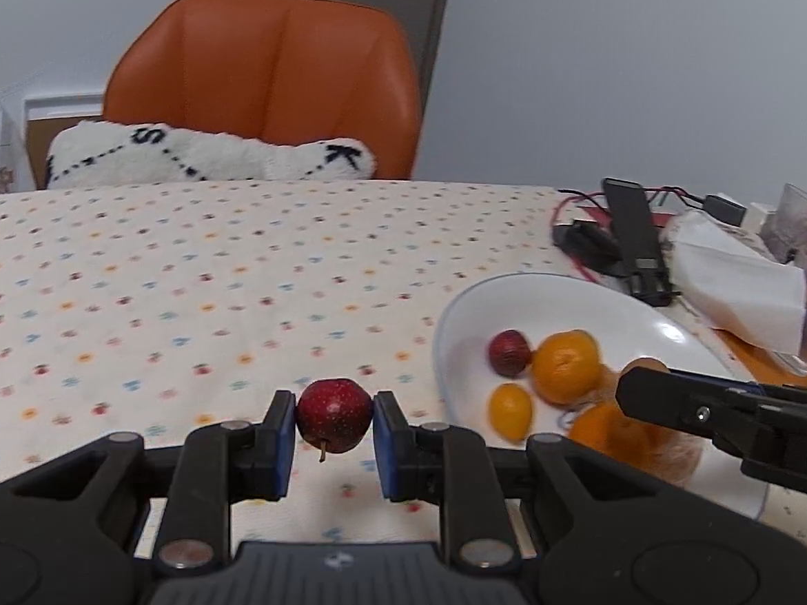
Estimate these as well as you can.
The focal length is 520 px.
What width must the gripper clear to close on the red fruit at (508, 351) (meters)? around 0.024m
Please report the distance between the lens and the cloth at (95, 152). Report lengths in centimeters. around 63.4cm
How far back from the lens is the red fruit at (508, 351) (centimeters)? around 26.5cm
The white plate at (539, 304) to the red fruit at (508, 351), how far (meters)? around 0.054m
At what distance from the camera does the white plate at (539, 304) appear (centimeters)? around 30.0cm
